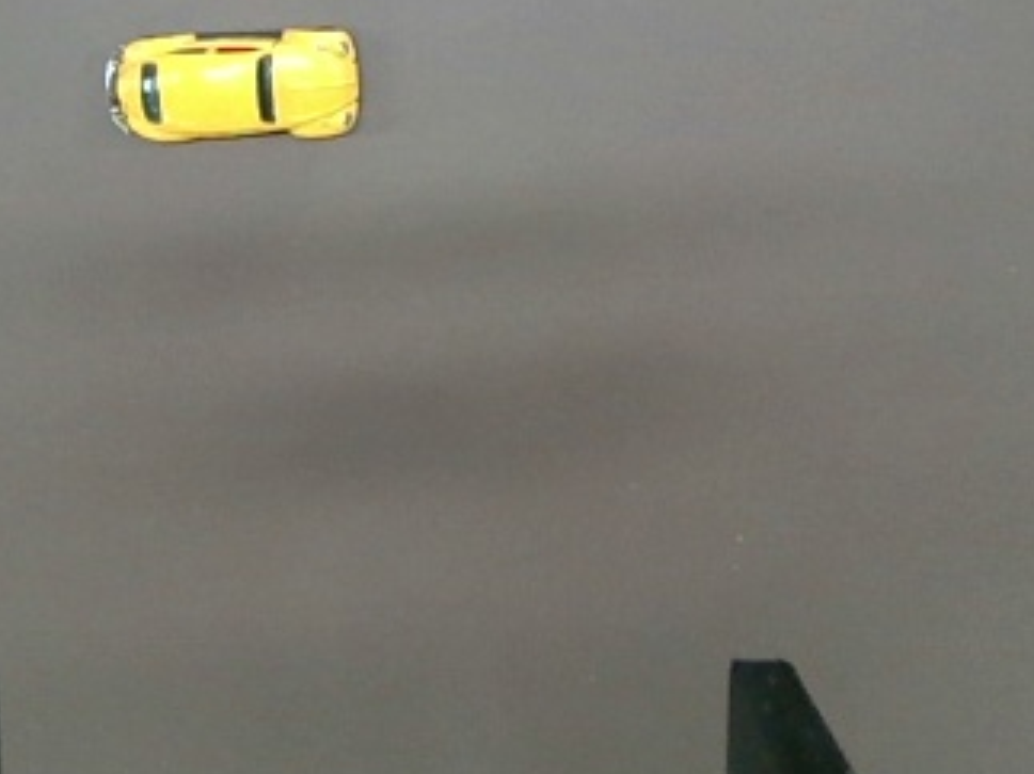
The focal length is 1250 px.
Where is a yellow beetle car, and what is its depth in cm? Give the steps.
Pixel: (184, 87)
Endpoints: (107, 89), (359, 83)
Apparent span = sqrt((359 - 107)**2 + (89 - 83)**2) = 252 px
Actual span ~ 11.0 cm
Distance = focal length * actual span / apparent span = 1250 * 11.0 / 252 = 54.6 cm
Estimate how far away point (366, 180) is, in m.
0.57
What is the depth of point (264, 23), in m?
0.55
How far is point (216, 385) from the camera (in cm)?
58.9
